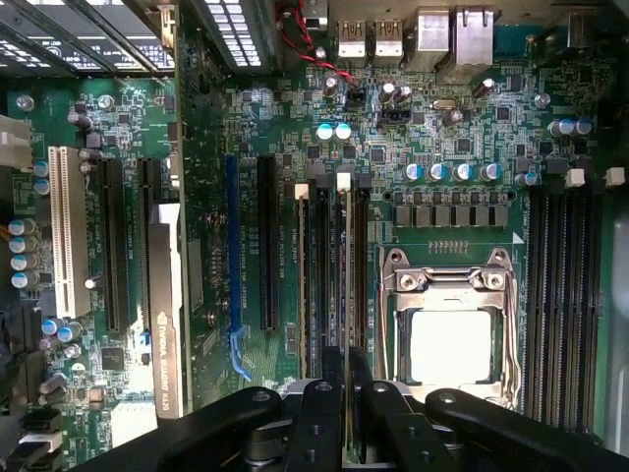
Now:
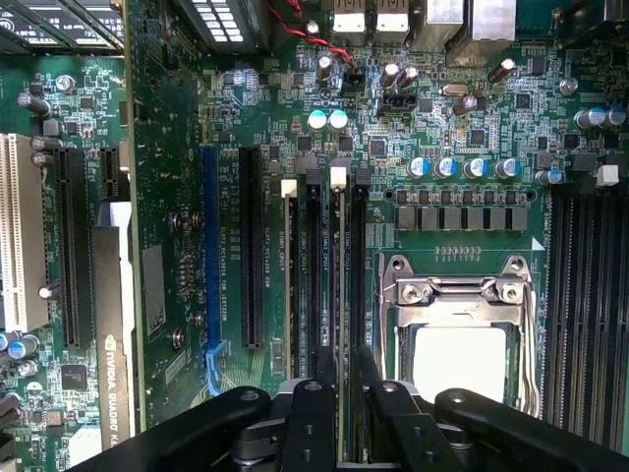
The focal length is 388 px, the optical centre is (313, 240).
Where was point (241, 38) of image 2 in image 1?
[259, 63]
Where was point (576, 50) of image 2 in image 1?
[548, 69]
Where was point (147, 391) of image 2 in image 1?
[192, 358]
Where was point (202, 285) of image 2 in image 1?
[227, 275]
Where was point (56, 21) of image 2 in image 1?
[97, 48]
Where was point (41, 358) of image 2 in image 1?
[84, 342]
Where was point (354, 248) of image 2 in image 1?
[357, 242]
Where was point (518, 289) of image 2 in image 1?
[501, 277]
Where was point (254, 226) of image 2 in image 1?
[270, 224]
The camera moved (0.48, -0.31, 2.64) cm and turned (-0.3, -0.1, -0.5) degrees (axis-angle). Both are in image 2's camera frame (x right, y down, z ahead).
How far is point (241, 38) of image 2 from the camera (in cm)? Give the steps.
Match in image 1: (259, 63)
Lens distortion: small
Without the rotation = (259, 63) rotated by (0.3, 0.1, 0.5) degrees = (261, 60)
Disparity in y = 60 - 38 = 22 px
Pixels from centre = 60 - 240 = -180 px
Depth = (focal length * move down - pixels from centre * move ahead) / disparity = (388 * (-0.31) - (-180) * 2.64) / 22 = (-120.28 - (-475.2)) / 22 = 354.92 / 22 = 16.1 cm
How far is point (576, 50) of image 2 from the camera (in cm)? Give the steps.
Match in image 1: (548, 69)
Lens distortion: small
Without the rotation = (548, 69) rotated by (0.3, 0.1, 0.5) degrees = (551, 68)
Disparity in x = 551 - 576 = -25 px
Pixels from centre = 551 - 313 = 238 px
Depth = (focal length * move right - pixels from centre * move ahead) / disparity = (388 * 0.48 - 238 * 2.64) / (-25) = (186.24 - 628.32) / (-25) = -442.08 / (-25) = 17.7 cm
